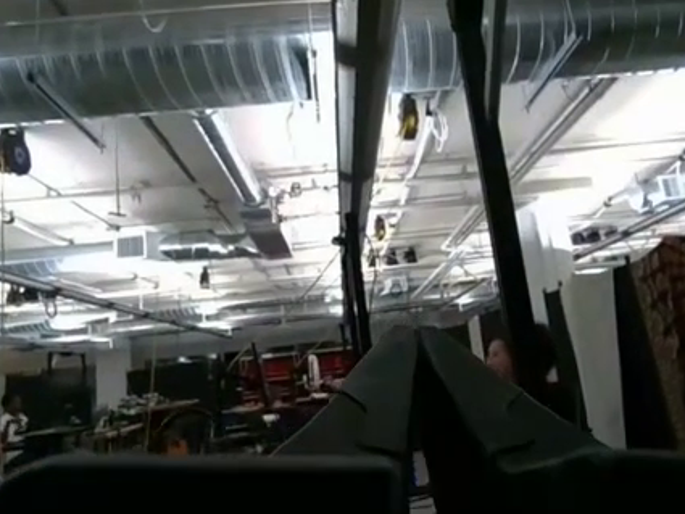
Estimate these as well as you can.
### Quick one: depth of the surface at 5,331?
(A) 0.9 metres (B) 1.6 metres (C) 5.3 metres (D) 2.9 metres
(C) 5.3 metres

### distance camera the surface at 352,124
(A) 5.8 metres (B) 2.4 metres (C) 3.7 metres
(B) 2.4 metres

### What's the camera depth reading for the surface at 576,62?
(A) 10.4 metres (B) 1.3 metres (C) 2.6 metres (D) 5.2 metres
(C) 2.6 metres

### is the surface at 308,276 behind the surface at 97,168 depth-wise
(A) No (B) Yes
(B) Yes

